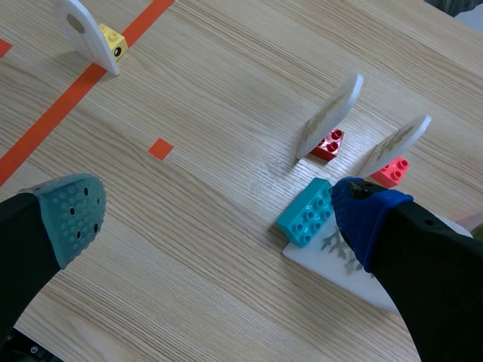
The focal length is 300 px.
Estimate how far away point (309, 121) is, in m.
0.339
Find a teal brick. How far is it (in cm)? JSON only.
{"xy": [303, 219], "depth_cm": 28.3}
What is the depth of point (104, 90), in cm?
33.1
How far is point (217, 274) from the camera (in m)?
0.293
